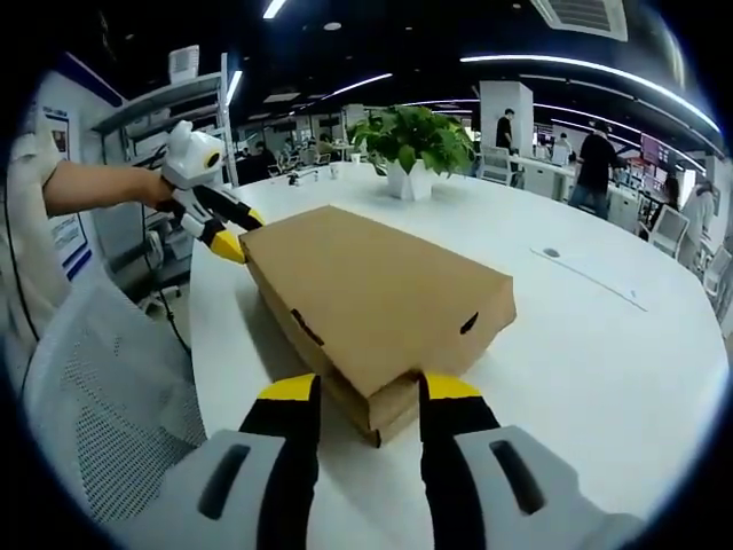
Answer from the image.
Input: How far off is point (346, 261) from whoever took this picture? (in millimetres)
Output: 201 mm
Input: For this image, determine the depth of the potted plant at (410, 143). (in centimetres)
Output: 57.7 cm
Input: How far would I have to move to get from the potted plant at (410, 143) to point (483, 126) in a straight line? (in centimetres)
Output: 546.5 cm
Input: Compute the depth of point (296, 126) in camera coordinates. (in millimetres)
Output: 5649 mm
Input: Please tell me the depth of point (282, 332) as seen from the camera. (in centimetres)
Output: 26.8 cm
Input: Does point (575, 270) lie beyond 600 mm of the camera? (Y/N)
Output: N
